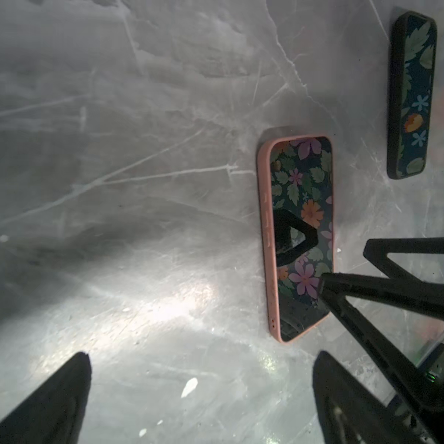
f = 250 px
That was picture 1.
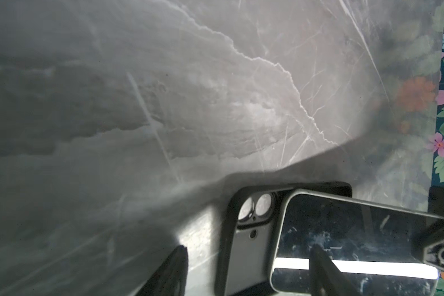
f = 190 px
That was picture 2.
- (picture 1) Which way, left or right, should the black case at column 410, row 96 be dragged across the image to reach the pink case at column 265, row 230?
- Left
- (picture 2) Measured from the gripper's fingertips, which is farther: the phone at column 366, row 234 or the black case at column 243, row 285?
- The phone
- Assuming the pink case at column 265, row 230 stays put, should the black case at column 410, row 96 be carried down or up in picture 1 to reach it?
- Down
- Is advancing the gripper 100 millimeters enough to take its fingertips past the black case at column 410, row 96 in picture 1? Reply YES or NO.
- NO
